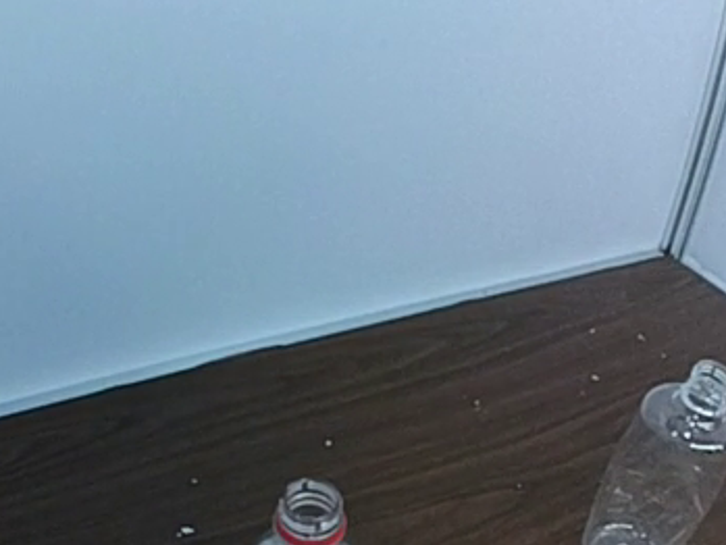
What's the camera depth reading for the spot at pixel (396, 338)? about 67.7 cm
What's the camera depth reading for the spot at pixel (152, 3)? about 47.9 cm
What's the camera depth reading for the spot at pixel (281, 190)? about 60.8 cm
